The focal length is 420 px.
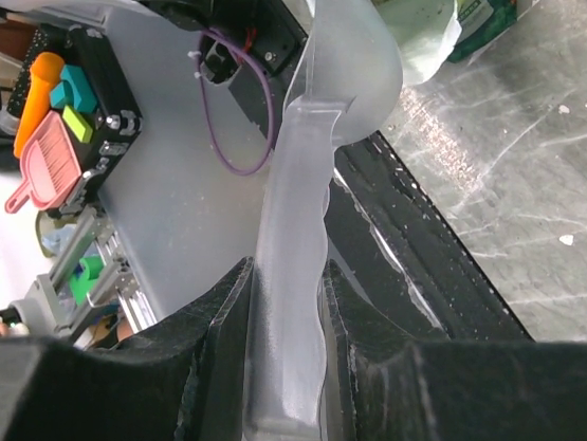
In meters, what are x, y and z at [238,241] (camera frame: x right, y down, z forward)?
(-0.074, 0.029, 0.569)

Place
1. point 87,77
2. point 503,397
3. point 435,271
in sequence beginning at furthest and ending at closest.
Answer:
1. point 87,77
2. point 435,271
3. point 503,397

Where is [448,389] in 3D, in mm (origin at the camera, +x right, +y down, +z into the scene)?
(12, 13, 31)

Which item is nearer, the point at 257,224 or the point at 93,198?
the point at 257,224

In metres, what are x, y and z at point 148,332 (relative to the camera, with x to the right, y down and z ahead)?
(-0.028, 0.022, 0.082)

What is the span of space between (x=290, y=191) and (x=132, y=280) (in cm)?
67.8

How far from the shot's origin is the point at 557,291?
34.3 cm

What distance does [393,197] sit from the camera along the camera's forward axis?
42.6 centimetres

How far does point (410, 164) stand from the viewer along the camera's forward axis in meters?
0.412

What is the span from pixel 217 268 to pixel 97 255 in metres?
0.354

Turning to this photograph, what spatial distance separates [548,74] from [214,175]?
0.413 metres

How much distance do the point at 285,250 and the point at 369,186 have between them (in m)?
0.323

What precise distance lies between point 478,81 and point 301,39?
210 millimetres

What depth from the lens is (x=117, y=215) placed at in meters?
0.754

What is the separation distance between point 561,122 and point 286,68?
0.299 metres

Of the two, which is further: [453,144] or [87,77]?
[87,77]

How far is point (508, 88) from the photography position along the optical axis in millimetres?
352

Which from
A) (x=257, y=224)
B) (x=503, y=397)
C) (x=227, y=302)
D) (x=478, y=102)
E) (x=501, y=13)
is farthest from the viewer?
(x=257, y=224)

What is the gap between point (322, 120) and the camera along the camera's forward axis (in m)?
0.162

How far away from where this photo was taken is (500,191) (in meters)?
0.363

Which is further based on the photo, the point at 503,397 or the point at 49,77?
the point at 49,77

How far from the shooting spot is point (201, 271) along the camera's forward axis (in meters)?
0.624

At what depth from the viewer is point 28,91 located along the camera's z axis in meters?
0.709
